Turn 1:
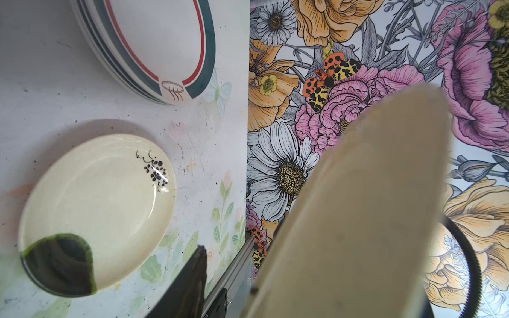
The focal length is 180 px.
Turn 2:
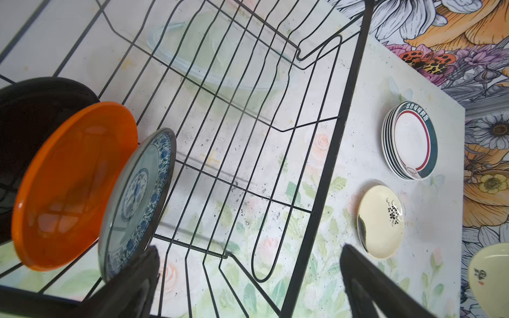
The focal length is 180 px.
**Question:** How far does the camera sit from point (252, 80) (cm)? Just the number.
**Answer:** 33.2

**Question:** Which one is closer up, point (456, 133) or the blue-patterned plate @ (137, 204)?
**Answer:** blue-patterned plate @ (137, 204)

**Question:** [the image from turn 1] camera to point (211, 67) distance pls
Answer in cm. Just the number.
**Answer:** 28.5

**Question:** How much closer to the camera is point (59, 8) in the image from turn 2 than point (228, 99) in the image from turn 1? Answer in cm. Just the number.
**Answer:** 18.5

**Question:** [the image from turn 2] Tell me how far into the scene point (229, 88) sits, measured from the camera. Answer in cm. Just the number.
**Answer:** 31.6

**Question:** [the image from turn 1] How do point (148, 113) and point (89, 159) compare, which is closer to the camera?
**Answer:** point (89, 159)

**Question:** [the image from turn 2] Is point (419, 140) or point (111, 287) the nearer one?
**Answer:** point (111, 287)

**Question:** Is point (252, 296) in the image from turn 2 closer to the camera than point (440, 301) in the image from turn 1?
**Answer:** yes

